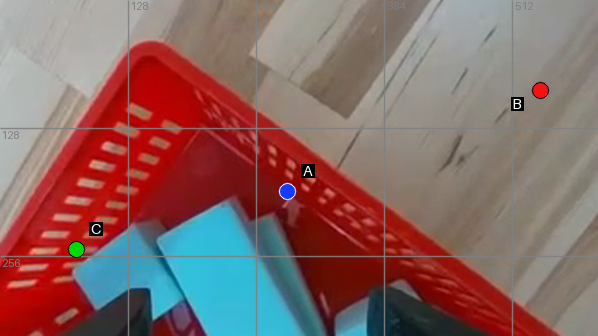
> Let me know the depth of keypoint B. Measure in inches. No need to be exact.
Roughly 8 inches
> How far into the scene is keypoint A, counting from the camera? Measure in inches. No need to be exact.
Roughly 8 inches
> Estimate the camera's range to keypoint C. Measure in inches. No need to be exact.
Roughly 7 inches
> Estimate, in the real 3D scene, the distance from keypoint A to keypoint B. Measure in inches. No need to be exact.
Roughly 4 inches
